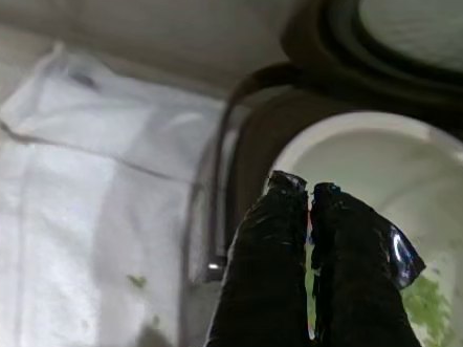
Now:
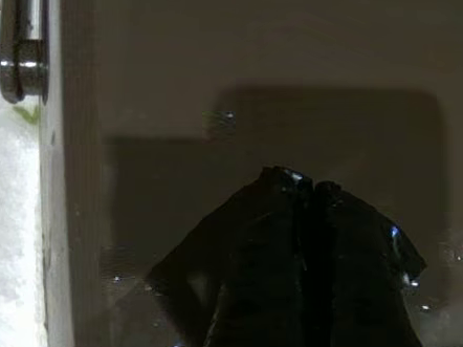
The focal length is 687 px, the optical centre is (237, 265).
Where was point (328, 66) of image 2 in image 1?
hidden
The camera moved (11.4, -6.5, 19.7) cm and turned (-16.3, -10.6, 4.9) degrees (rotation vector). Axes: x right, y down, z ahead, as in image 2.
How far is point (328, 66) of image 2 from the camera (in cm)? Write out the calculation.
Match in image 1: hidden, so can't triangulate
Estimated depth ≈ 18.7 cm
